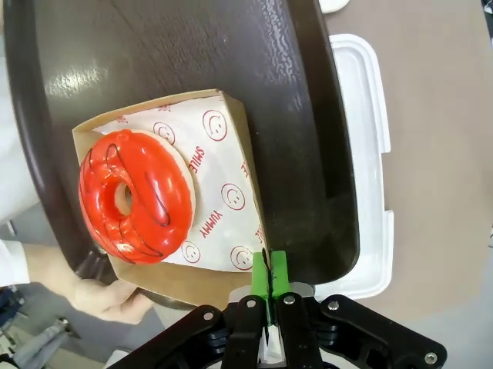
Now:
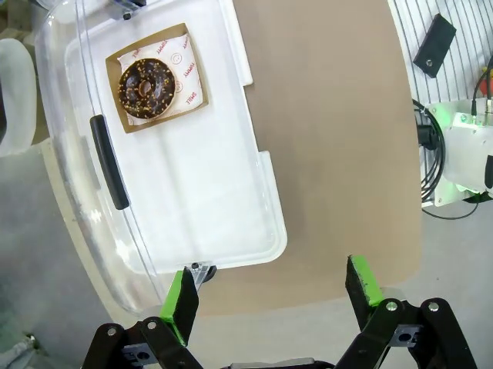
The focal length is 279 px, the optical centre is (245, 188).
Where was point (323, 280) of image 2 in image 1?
[405, 305]
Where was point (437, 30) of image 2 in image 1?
out of view
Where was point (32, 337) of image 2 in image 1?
[67, 321]
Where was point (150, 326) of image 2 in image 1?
on the gripper
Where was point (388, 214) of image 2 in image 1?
[465, 256]
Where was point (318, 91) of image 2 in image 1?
[436, 157]
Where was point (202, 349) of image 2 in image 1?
hidden
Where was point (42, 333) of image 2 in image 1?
[78, 317]
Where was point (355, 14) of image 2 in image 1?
[472, 87]
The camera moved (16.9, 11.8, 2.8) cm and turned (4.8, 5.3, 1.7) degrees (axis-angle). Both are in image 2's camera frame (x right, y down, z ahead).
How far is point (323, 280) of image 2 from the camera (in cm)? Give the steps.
Match in image 1: (405, 305)
Lens distortion: too large to triangulate
Depth by eye ~ 48.2 cm
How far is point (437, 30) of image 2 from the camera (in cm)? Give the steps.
Match in image 1: out of view, so can't triangulate
Depth by eye ~ 43.1 cm
